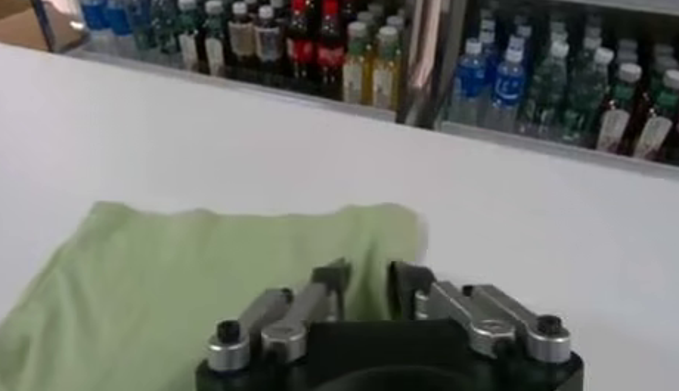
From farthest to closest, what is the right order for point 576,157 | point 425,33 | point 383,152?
point 576,157 > point 425,33 > point 383,152

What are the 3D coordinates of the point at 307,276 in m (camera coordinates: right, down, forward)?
(-0.015, 0.038, 0.233)

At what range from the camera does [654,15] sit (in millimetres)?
1016

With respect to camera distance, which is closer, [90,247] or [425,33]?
[90,247]

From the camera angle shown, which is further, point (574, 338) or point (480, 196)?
point (480, 196)

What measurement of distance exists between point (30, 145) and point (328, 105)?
86.7cm

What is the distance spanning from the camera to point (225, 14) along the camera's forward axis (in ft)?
3.796

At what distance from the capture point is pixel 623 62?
3.012 feet

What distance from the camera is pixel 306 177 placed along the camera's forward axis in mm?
288

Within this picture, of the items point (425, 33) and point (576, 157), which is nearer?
point (425, 33)

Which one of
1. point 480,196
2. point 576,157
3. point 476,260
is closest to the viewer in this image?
point 476,260

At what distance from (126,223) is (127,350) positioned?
0.078m

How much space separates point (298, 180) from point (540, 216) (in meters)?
0.136

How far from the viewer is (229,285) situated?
22.8 centimetres

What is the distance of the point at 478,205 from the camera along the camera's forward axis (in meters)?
0.268

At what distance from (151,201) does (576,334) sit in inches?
8.72

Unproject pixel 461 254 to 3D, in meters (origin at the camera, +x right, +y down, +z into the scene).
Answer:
(0.061, 0.029, 0.242)

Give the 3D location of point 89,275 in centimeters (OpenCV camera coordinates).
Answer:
(-11.6, 3.7, 23.3)

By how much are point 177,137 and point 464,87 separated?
0.818 m

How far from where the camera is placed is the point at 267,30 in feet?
3.654

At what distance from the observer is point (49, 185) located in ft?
0.926

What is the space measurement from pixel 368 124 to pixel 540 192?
0.389 feet

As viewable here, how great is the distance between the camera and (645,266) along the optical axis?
0.236 metres
